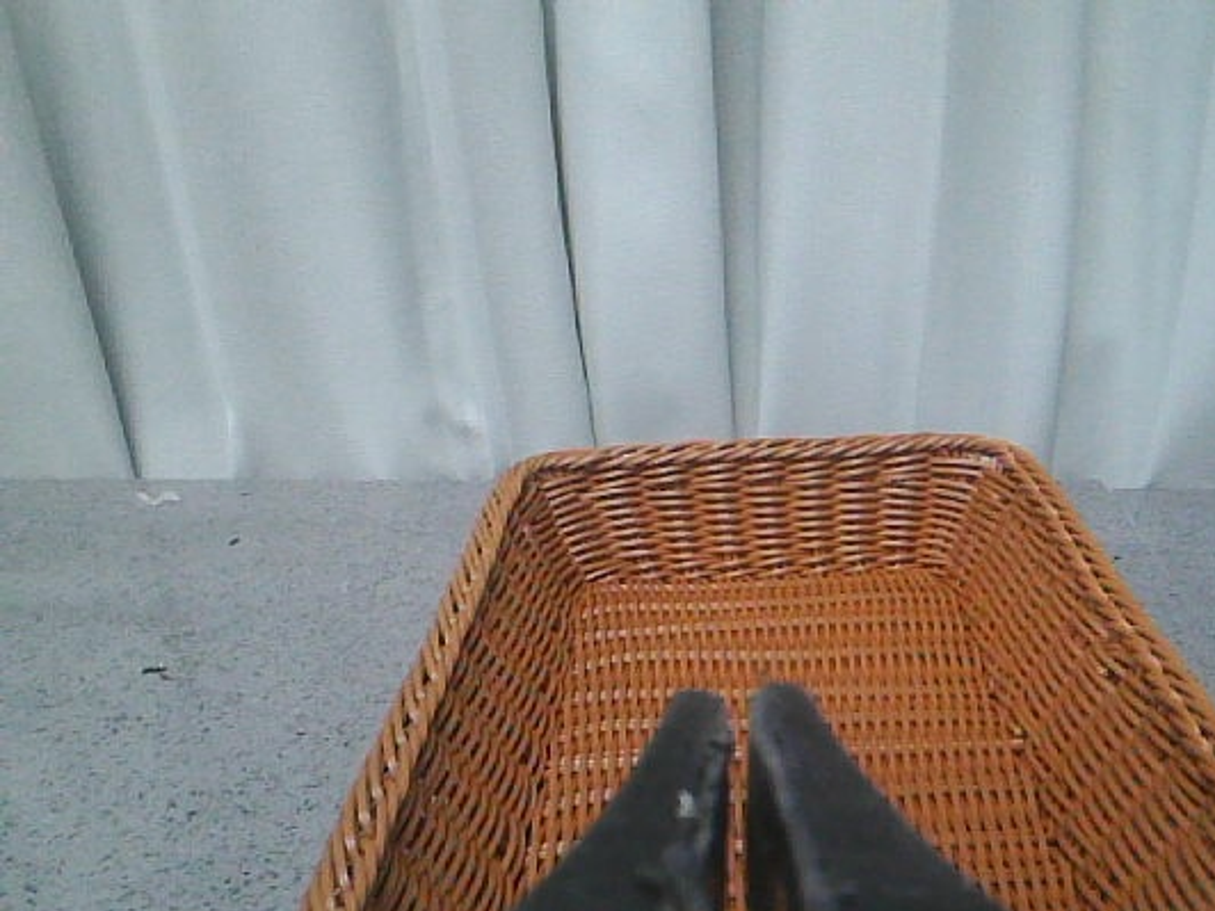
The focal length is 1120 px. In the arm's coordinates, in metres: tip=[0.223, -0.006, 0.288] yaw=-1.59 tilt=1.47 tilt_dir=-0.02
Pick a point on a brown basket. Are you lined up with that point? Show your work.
Brown basket: pixel (437, 756)
Spot straight below the gripper: below the picture
Error right in the picture ≈ -0.081 m
Error up in the picture ≈ 0.178 m
Picture right, in the arm's axes = (cos(yaw), sin(yaw)) = (cos(-1.59), sin(-1.59)) = (-0.019, -1.000)
Picture up, in the arm's axes = (-sin(yaw), cos(yaw)) = (1.000, -0.019)
Move = error right × picture right + error up × picture up = -0.081 × (-0.019, -1.000) + 0.178 × (1.000, -0.019) = (0.180, 0.078) m
Goal = tip + move = (0.223, -0.006) + (0.180, 0.078) = (0.403, 0.072) m
Distance to move = √(0.180² + 0.078²) = 0.196 m
Lined up (within 0.02 m)? 0.196 ≥ 0.02, so no
